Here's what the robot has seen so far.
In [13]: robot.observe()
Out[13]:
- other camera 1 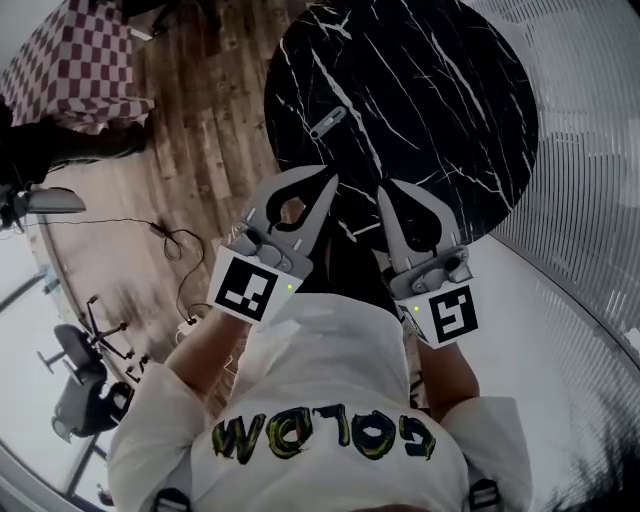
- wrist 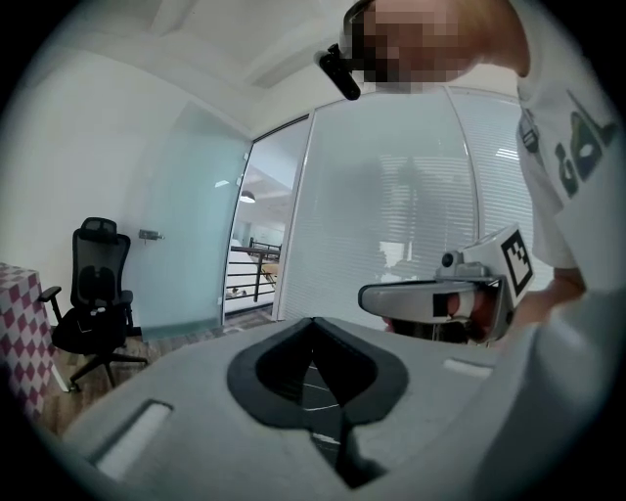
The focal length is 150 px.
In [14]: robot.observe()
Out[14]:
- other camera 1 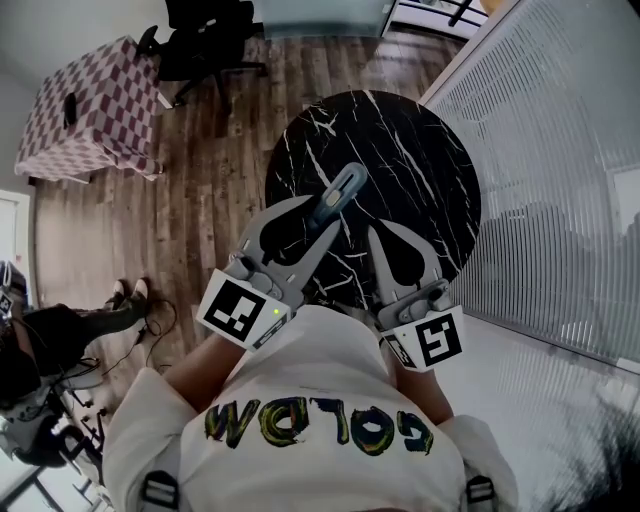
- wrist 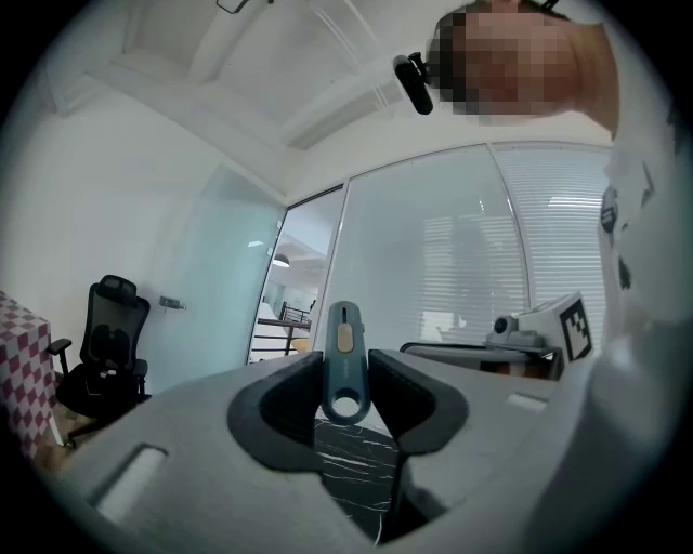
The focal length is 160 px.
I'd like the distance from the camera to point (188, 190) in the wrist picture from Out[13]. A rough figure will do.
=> Maybe 113 centimetres.
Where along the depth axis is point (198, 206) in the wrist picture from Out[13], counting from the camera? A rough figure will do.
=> Maybe 124 centimetres.
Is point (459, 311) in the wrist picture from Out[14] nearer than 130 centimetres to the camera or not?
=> Yes.
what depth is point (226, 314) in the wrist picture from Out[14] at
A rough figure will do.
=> About 137 centimetres from the camera.
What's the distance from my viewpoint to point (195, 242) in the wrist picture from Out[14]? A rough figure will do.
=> Roughly 112 centimetres from the viewpoint.
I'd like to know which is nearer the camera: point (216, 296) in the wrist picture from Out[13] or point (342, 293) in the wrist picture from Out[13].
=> Point (342, 293) in the wrist picture from Out[13] is nearer.
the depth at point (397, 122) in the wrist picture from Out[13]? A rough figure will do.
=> Approximately 71 centimetres.
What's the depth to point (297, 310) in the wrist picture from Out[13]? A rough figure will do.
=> The depth is 96 centimetres.
